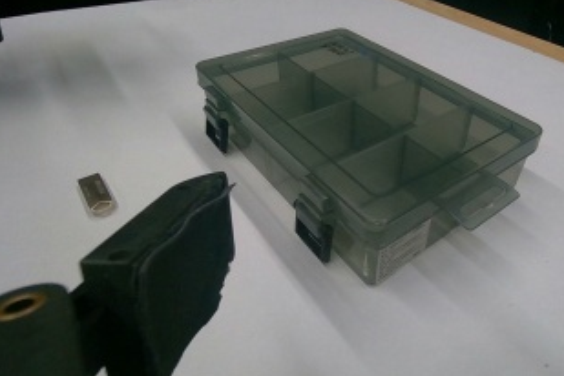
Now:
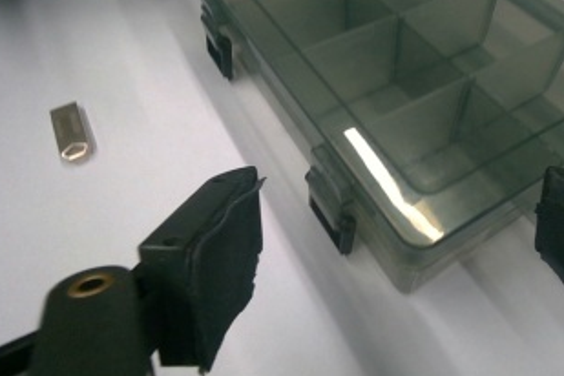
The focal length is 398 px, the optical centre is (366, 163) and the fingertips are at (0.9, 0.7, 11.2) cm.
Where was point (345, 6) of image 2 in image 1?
[312, 97]
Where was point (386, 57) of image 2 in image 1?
[345, 129]
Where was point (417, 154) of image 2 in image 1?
[373, 177]
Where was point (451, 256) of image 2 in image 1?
[403, 251]
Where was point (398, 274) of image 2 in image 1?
[366, 260]
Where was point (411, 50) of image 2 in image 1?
[363, 124]
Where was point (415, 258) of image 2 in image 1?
[377, 238]
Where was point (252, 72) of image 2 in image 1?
[242, 147]
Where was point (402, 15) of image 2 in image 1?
[354, 99]
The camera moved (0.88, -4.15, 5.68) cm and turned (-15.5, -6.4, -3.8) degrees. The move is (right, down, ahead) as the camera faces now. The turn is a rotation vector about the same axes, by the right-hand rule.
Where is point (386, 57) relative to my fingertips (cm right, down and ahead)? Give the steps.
In image 1: (345, 129)
Lens distortion: small
With the camera's turn undone = (345, 129) rotated by (15.5, 6.4, 3.8) degrees = (396, 15)
Parallax in y = 15 - 57 = -42 px
Pixels from centre = 15 - 163 = -148 px
Depth = (focal length * move down - pixels from centre * move ahead) / parallax = (398 * (-4.15) - (-148) * 5.68) / (-42) = (-1651.7 - (-840.64)) / (-42) = -811.06 / (-42) = 19.3 cm
Right of the camera = (x - centre x) * depth / focal length = (386 - 366) * 19.3 / 398 = 1.0 cm
Down from the camera = (y - centre y) * depth / focal length = (57 - 163) * 19.3 / 398 = -5.1 cm
Offset = (right, down, depth) - fingertips = (1.0, -5.1, 19.3) - (0.9, 0.7, 11.2) = (0.1, -5.8, 8.1) cm
If I closed now, would that point be between the fingertips? no
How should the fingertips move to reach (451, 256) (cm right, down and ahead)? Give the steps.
In image 1: (403, 251)
Lens distortion: small
With the camera's turn undone = (403, 251) rotated by (15.5, 6.4, 3.8) degrees = (445, 146)
Parallax in y = 146 - 256 = -110 px
Pixels from centre = 146 - 163 = -17 px
Depth = (focal length * move down - pixels from centre * move ahead) / parallax = (398 * (-4.15) - (-17) * 5.68) / (-110) = (-1651.7 - (-96.56)) / (-110) = -1555.14 / (-110) = 14.1 cm
Right of the camera = (x - centre x) * depth / focal length = (451 - 366) * 14.1 / 398 = 3.0 cm
Down from the camera = (y - centre y) * depth / focal length = (256 - 163) * 14.1 / 398 = 3.3 cm
Offset = (right, down, depth) - fingertips = (3.0, 3.3, 14.1) - (0.9, 0.7, 11.2) = (2.1, 2.6, 2.9) cm
If I closed now, would that point be between the fingertips? no
